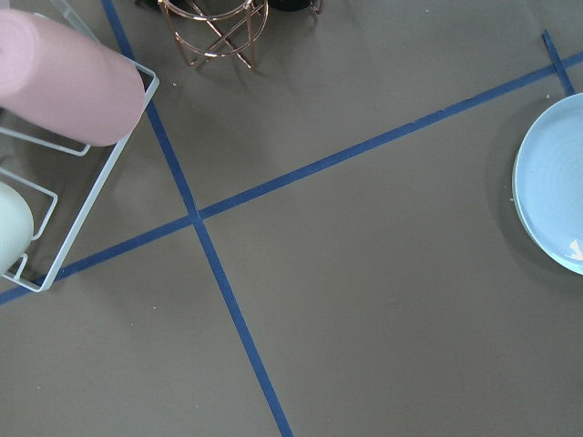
The distance from the surface at (239, 97) to the surface at (331, 103) is 9 cm.
Straight-line distance, the surface at (311, 55) to the surface at (69, 80): 23 cm.
The direct distance between the surface at (433, 122) and the surface at (24, 292) works out to 42 cm.
In camera coordinates, the surface at (311, 55) has a depth of 42 cm.
